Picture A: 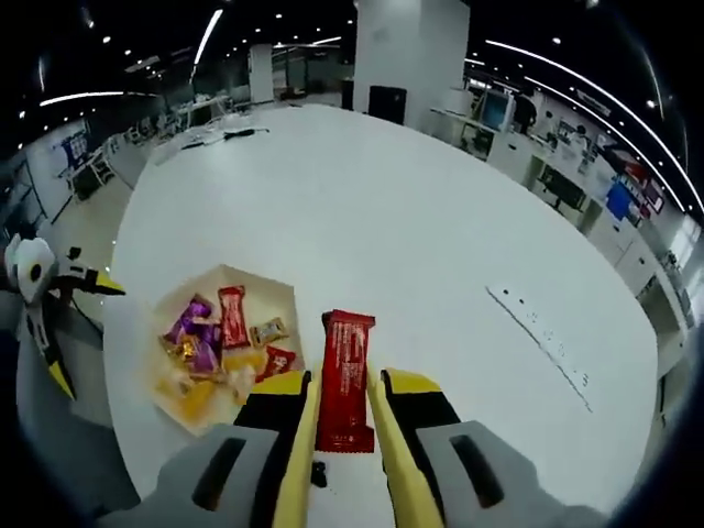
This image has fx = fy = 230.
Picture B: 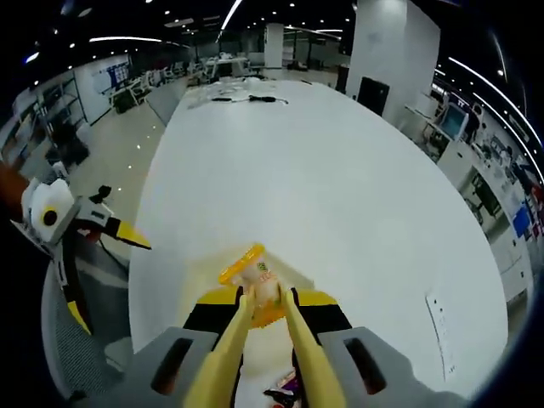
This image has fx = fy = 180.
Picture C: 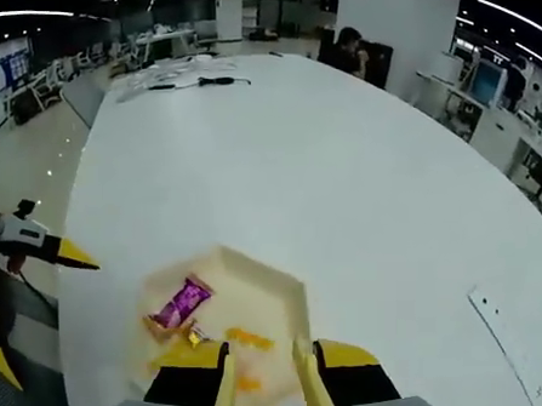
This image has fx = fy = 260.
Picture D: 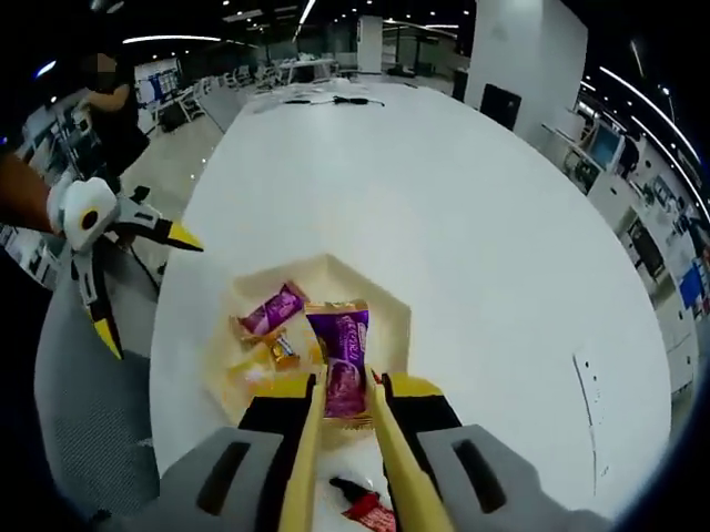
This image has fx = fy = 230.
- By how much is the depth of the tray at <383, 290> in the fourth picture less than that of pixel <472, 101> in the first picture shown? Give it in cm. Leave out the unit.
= 143.8
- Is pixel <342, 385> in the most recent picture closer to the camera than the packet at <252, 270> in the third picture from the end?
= yes
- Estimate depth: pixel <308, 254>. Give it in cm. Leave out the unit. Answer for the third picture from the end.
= 31.3
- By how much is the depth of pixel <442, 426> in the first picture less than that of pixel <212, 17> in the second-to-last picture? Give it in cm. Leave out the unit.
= 460.6
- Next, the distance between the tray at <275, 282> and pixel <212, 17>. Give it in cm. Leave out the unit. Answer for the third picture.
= 634.7
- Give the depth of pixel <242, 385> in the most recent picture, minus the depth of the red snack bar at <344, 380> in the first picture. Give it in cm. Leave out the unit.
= 8.0
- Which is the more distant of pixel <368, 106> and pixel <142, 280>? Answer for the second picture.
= pixel <368, 106>
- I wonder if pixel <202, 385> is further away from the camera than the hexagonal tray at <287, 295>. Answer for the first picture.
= no
